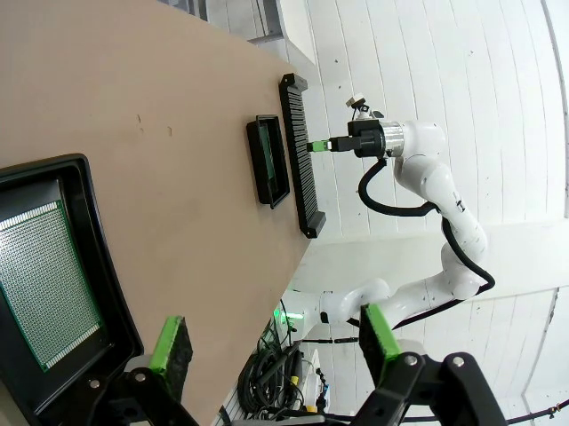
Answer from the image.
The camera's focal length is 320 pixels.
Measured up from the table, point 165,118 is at 0.00 m.
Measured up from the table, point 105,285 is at 0.02 m.
